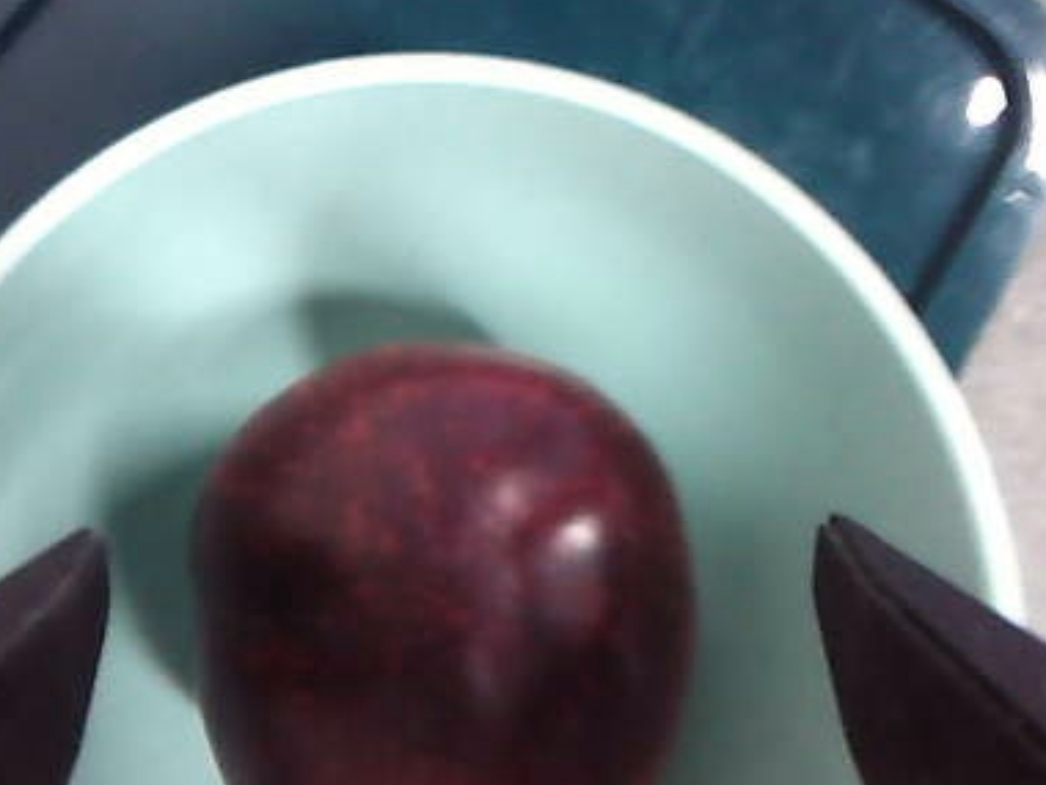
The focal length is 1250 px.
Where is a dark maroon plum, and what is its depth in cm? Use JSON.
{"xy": [441, 560], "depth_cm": 12.3}
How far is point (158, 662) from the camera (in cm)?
17.2
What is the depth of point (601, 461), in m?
0.134
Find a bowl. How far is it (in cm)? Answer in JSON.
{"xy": [320, 213], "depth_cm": 16.1}
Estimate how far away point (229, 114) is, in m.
0.137
